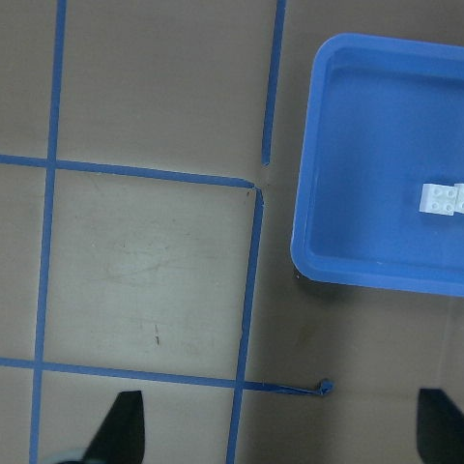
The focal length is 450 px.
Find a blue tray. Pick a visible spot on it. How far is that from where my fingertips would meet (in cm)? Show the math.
Where the fingertips would meet: pixel (282, 394), depth ≈ 16.0 cm
Blue tray: pixel (407, 115), depth ≈ 50.6 cm
Forward = object depth - fingertip depth = 50.6 - 16.0 = 34.6 cm
Right of the fingertips ≈ 16.7 cm
Down from the fingertips ≈ -19.0 cm
Straight-line distance = sqrt(forward^2 + right^2 + down^2) = sqrt(34.6^2 + 16.7^2 + (-19.0)^2) = 42.9 cm
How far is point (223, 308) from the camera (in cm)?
52.7
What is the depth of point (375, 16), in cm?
49.5
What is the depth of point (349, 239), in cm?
52.0
